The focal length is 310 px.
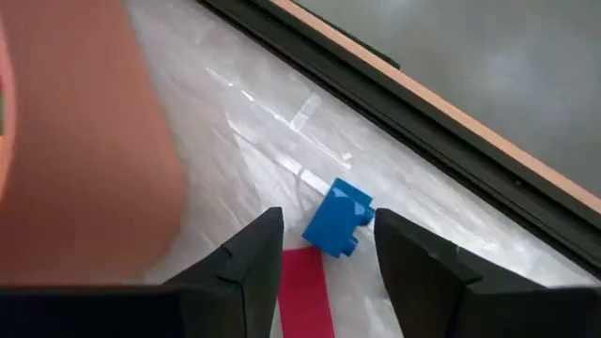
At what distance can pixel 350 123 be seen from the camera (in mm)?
181

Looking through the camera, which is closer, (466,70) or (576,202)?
(576,202)

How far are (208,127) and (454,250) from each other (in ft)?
0.51

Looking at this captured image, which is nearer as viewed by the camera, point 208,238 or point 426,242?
point 426,242

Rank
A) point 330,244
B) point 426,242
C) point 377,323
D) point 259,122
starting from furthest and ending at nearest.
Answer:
point 259,122, point 377,323, point 330,244, point 426,242

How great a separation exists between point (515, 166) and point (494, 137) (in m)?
0.02

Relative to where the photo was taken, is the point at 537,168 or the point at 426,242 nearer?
the point at 426,242

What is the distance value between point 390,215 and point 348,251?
54 mm

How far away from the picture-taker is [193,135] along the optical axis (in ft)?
0.62

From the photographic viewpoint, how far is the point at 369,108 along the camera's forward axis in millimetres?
172

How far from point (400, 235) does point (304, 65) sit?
0.13 m

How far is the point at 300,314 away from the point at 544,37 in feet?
0.69

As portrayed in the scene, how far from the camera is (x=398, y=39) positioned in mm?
184

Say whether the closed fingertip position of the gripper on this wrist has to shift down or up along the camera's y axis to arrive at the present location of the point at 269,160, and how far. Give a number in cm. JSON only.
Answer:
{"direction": "up", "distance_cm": 2.4}

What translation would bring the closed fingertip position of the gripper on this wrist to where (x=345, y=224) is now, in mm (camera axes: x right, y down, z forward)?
(10, 7, 31)

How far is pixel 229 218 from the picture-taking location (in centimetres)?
17.7

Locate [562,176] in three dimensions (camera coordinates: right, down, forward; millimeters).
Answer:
(133, 4, 154)

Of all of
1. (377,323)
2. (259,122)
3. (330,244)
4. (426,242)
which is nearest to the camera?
(426,242)

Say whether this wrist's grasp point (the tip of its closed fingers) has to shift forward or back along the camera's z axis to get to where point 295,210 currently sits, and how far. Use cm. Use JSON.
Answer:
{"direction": "forward", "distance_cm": 6.6}

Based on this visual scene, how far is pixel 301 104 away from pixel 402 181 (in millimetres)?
74

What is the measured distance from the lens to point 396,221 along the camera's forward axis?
92 millimetres

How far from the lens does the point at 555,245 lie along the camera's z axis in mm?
158

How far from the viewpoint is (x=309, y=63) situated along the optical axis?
0.18m

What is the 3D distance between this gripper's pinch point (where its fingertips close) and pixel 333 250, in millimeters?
36

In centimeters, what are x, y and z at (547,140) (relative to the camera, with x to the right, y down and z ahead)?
(13.0, -1.5, 16.0)

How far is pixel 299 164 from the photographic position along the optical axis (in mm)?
180

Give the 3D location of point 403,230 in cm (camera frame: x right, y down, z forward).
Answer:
(2.9, 1.7, 8.6)
